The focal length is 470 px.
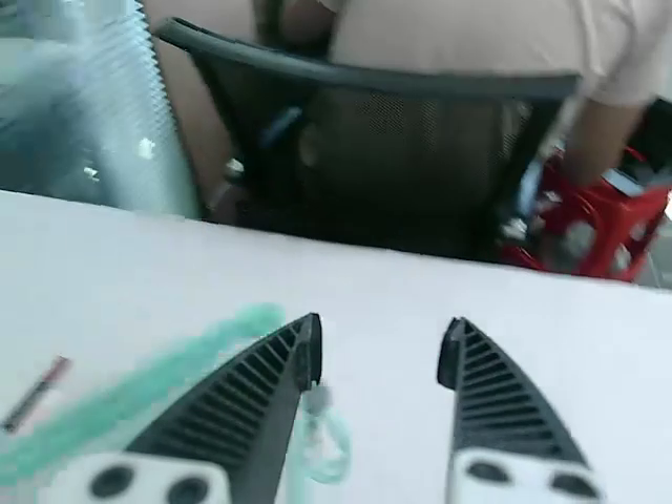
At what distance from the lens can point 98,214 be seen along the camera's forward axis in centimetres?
53.1

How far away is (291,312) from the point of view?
17.07 inches

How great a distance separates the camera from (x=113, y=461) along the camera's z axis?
0.257 ft

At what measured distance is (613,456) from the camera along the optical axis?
0.346 meters

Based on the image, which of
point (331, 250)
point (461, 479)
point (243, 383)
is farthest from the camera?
point (331, 250)

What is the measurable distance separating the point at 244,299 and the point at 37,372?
0.573 feet

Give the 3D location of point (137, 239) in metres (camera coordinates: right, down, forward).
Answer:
(-0.220, -0.013, 0.500)

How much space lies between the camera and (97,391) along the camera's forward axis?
376 mm

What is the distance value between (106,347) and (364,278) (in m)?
0.237

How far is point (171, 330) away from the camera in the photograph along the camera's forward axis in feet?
1.372

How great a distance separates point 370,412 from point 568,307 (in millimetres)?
218

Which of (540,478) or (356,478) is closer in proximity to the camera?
(540,478)

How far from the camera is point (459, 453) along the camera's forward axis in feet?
0.262

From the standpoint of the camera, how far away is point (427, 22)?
0.530m

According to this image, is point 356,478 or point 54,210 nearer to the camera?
point 356,478

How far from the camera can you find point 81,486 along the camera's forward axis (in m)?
0.072

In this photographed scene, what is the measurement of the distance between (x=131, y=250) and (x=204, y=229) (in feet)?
0.245

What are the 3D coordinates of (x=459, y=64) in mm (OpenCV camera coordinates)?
(131, -216, 546)

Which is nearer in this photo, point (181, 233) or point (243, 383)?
point (243, 383)

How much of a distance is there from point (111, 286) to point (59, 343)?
0.228 ft

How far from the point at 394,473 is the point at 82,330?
29.1 cm

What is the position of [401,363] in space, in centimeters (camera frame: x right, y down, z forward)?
(4.7, 9.3, 39.6)

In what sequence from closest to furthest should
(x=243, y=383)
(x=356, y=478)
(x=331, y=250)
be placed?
1. (x=243, y=383)
2. (x=356, y=478)
3. (x=331, y=250)
